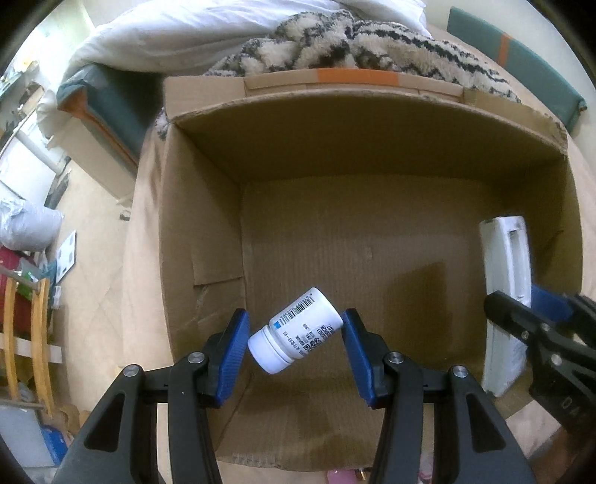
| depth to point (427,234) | 17.5 cm |
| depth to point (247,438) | 10.6 cm |
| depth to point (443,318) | 16.9 cm |
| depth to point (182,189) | 9.9 cm |
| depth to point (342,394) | 15.5 cm |
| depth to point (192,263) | 10.8 cm |
